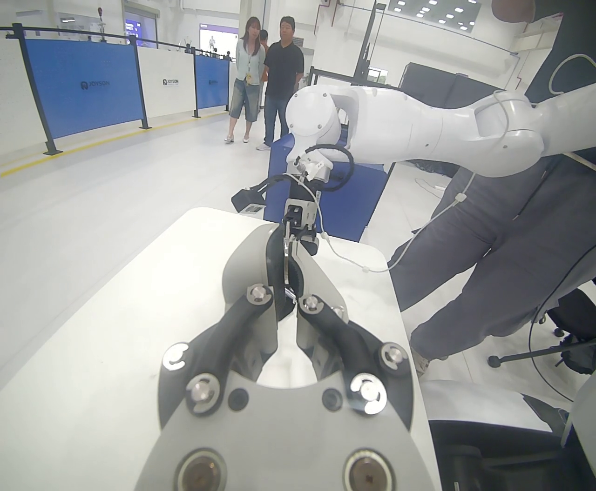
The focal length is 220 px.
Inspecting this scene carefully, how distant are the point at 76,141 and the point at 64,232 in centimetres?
202.3

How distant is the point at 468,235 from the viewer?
0.623m

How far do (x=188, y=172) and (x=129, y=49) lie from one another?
2048 millimetres

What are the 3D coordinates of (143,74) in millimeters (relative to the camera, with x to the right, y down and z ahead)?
(-2061, -2417, 2952)

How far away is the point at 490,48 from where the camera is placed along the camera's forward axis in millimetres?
4216

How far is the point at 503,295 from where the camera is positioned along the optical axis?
1.960ft

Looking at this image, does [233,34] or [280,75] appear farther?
[233,34]

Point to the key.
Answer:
(286,262)

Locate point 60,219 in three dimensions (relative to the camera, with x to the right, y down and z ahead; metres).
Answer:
(-1.599, -0.183, 1.461)

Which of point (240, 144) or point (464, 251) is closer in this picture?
point (464, 251)

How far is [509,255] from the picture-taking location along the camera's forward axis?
563mm

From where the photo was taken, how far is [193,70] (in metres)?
3.827

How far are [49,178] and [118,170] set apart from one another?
0.561 meters

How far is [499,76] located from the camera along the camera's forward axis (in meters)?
4.442

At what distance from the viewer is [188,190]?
2.018 metres

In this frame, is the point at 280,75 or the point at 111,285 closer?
the point at 111,285

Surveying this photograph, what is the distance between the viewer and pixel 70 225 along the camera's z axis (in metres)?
1.432

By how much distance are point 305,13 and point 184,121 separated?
4.492 metres
